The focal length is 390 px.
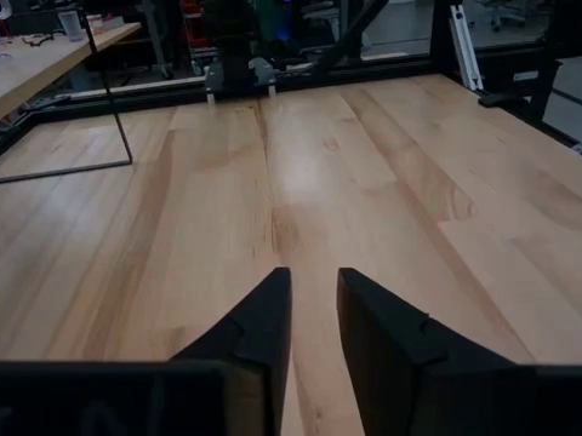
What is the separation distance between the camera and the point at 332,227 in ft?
1.16

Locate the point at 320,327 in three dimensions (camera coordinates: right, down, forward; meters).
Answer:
(0.020, 0.073, 0.261)

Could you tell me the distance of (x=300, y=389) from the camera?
22.5 centimetres

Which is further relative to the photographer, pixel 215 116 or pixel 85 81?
pixel 85 81

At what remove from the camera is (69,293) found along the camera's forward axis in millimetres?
308

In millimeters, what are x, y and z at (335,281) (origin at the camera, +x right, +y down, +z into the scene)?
(33, 48, 297)

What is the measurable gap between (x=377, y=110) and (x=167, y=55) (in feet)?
14.00

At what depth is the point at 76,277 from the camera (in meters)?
0.32

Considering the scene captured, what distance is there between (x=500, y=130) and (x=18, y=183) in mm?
614

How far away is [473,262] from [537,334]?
72mm

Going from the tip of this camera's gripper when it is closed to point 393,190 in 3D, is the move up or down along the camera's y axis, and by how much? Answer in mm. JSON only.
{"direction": "up", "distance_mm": 48}

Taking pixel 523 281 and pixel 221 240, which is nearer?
pixel 523 281

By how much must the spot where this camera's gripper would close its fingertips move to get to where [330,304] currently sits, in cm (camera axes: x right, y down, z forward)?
(1.9, 4.1, 16.8)

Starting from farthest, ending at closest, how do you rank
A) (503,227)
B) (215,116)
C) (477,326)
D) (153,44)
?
(153,44) → (215,116) → (503,227) → (477,326)

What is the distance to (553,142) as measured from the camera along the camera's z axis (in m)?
0.46

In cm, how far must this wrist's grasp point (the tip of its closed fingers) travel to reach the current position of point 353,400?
13.8

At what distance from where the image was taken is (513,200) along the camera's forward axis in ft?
1.20

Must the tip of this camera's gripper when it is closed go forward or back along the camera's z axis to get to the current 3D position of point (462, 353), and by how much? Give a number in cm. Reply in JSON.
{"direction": "back", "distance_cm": 4.8}

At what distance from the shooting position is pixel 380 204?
38.0 centimetres

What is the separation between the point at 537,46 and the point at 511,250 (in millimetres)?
619

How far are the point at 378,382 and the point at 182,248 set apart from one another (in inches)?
11.51

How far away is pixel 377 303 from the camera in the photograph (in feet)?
0.27

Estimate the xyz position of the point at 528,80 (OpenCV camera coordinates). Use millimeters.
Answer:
(450, -261, 749)

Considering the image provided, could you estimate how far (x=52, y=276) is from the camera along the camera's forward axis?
32.7 cm

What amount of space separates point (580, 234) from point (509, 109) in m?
0.30

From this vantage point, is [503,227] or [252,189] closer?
[503,227]

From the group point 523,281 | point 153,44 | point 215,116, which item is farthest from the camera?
point 153,44
